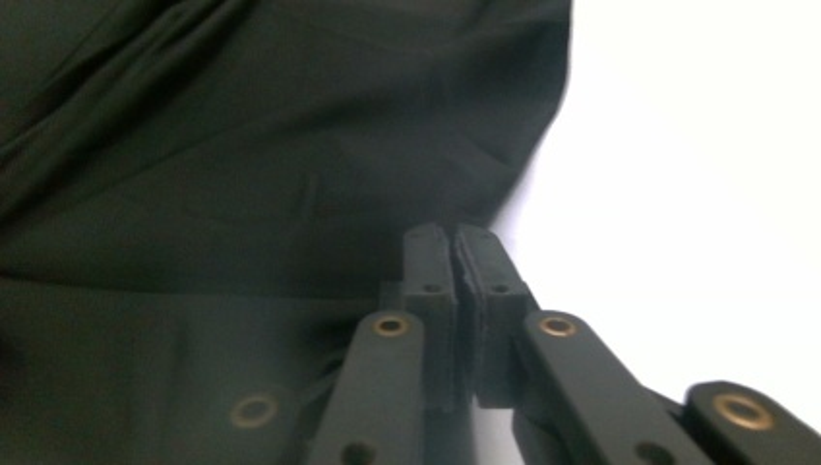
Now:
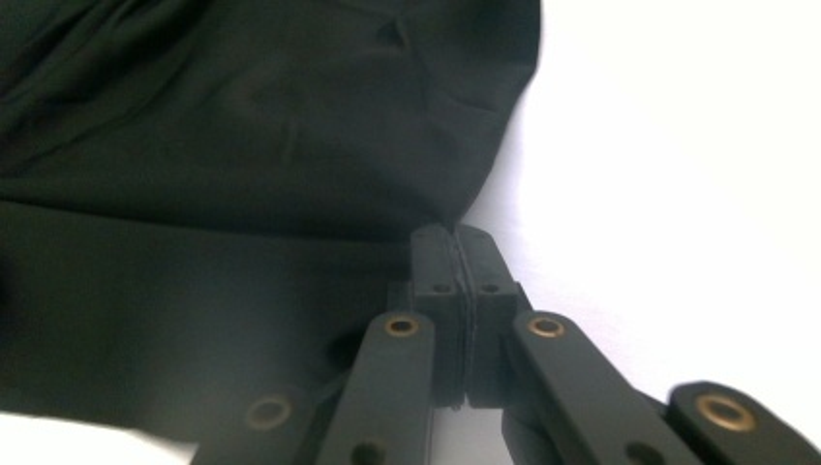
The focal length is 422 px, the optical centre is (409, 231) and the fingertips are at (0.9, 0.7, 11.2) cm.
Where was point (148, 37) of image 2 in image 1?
[161, 80]
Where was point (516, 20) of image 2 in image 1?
[544, 56]
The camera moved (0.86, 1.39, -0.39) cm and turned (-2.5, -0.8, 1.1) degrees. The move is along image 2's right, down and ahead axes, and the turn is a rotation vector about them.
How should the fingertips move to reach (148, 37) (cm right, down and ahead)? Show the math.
Same point in image 1: (161, 80)
Lens distortion: small
Corrected for the turn = (161, 80) rotated by (2.5, 0.8, -1.1) degrees = (162, 65)
Parallax in y = 65 - 37 = 28 px
Pixels from centre = 65 - 231 = -166 px
Depth = (focal length * move down - pixels from centre * move ahead) / parallax = (422 * 1.39 - (-166) * (-0.39)) / 28 = (586.58 - 64.74) / 28 = 521.84 / 28 = 18.6 cm
Right of the camera ~ -11.7 cm
Down from the camera ~ -8.6 cm
From the fingertips = (right, down, depth) - fingertips = (-11.7, -8.6, 18.6) - (0.9, 0.7, 11.2) = (-12.6, -9.3, 7.4) cm
Would the fingertips close on that exact spot? no
